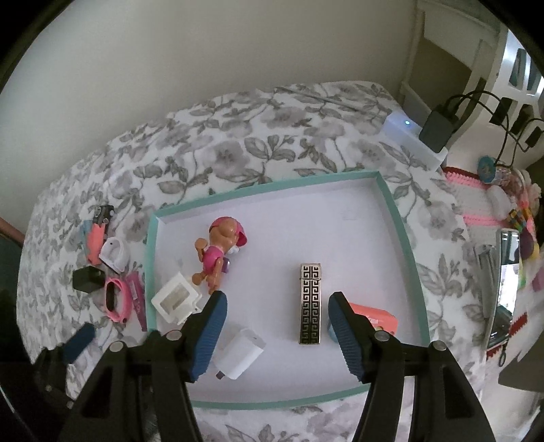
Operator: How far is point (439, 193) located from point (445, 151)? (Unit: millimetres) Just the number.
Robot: 78
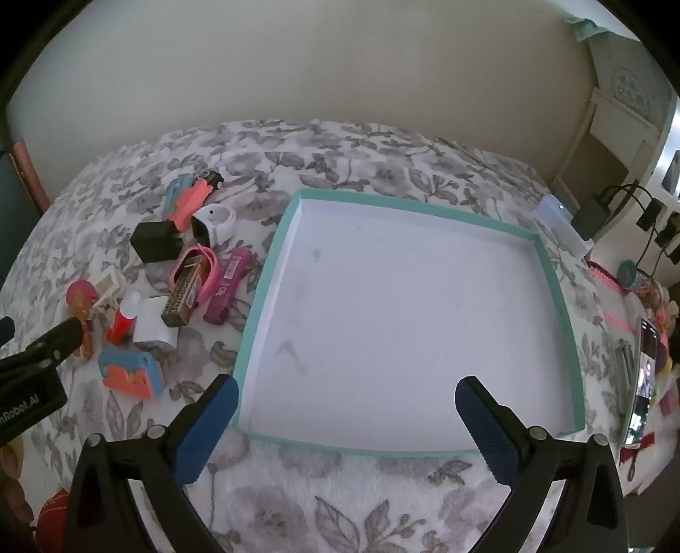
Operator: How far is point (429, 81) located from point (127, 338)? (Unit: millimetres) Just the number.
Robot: 621
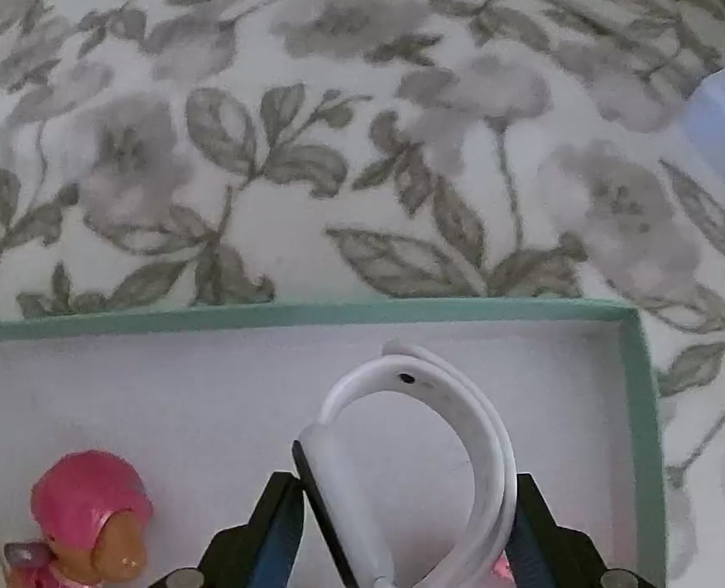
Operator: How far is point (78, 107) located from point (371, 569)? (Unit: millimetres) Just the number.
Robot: 250
